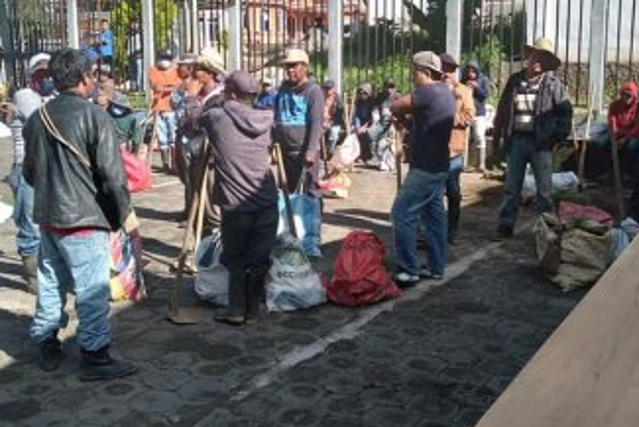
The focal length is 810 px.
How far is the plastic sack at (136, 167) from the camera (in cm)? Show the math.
Edge pixels: (125, 147), (134, 193)
Actual size: about 35.8 cm
Size in pixels = sqrt((134 - 125)^2 + (193 - 147)^2) = 47 px
Depth = focal length * actual size / size in pixels = 810 * 35.8 / 47 = 617.0 cm
